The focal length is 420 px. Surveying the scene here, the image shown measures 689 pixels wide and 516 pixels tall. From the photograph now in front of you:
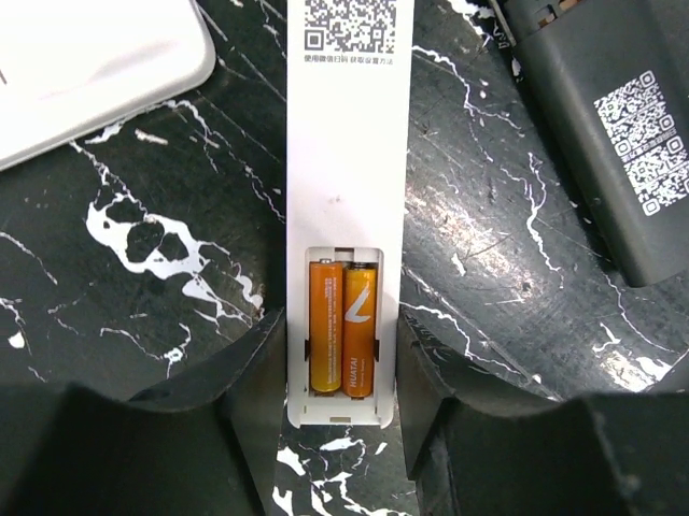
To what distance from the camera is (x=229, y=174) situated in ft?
0.469

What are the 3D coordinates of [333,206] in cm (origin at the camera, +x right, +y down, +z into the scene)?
(-0.4, -1.6, 12.4)

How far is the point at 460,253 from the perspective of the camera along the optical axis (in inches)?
5.85

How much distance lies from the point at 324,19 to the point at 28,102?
88 mm

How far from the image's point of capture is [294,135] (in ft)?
0.393

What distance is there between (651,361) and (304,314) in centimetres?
13.3

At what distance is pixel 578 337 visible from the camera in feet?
0.509

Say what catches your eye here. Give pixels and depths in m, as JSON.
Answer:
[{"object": "dark grey handset", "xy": [614, 140], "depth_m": 0.127}, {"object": "remote", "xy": [347, 129], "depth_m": 0.119}, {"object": "black marbled table", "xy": [140, 280], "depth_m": 0.149}, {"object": "white slab", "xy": [86, 54], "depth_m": 0.117}]

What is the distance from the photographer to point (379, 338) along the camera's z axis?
13.2 cm

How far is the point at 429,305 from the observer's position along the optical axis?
152 mm

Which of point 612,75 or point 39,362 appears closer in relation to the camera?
point 612,75

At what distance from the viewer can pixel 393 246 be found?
0.126 metres

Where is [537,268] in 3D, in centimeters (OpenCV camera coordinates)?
(6.9, 0.2, 15.0)

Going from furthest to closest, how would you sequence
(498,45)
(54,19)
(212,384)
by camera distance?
(498,45)
(54,19)
(212,384)

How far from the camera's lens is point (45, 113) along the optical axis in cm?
12.3

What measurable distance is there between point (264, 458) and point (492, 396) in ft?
0.175

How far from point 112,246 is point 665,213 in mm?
185

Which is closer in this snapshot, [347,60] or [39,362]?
[347,60]
